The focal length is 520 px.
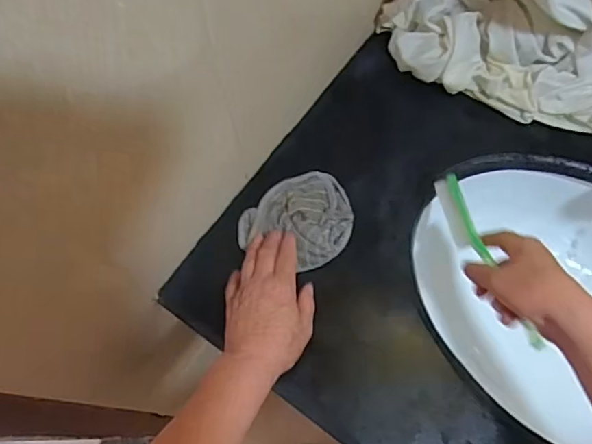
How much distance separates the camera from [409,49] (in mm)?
623

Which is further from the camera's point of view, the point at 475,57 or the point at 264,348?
the point at 475,57

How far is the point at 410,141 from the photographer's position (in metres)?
0.613

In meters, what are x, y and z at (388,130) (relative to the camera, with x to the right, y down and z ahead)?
(0.111, -0.110, 0.624)

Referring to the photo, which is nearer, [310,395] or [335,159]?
[310,395]

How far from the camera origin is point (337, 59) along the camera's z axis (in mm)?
645

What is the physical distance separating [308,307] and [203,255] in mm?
147

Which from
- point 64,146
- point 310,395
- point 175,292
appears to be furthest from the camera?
point 175,292

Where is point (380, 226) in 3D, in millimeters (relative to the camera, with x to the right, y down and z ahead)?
(94, 5, 580)

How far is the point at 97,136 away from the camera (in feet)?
1.131

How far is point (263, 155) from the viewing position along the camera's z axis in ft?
1.988

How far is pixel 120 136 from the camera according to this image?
1.187 feet

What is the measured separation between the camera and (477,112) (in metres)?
0.630

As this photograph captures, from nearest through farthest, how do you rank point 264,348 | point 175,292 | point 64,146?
point 64,146
point 264,348
point 175,292

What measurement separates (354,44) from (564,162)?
29.1 cm

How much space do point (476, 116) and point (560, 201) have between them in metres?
0.185

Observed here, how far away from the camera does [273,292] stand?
1.609ft

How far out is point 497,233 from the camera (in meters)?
0.509

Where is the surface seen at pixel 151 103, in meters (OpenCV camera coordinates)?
(-0.102, -0.083, 0.366)

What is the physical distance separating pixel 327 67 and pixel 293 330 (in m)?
0.334

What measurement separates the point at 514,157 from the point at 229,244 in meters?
0.348

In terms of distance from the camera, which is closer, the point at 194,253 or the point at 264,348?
the point at 264,348

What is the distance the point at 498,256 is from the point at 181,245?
327 mm
